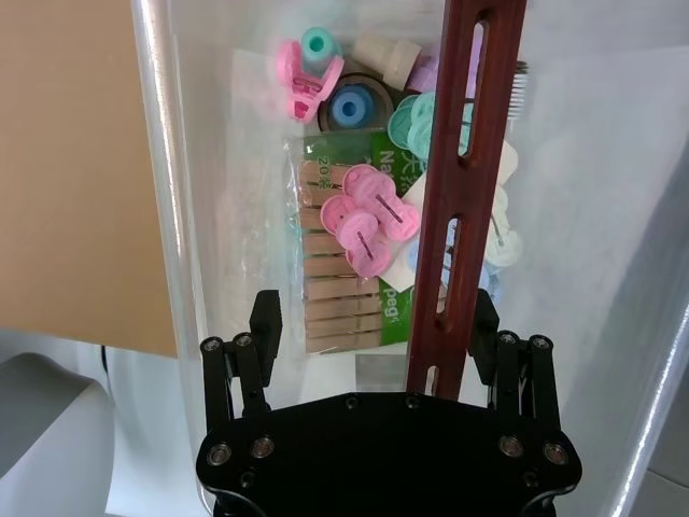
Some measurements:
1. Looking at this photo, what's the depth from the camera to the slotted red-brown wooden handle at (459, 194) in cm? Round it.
12 centimeters
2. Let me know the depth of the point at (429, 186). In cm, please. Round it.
12 centimeters
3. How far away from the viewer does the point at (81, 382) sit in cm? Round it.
44 centimeters
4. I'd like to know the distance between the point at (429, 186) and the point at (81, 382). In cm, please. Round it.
47 centimeters
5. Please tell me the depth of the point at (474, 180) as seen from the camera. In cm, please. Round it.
12 centimeters
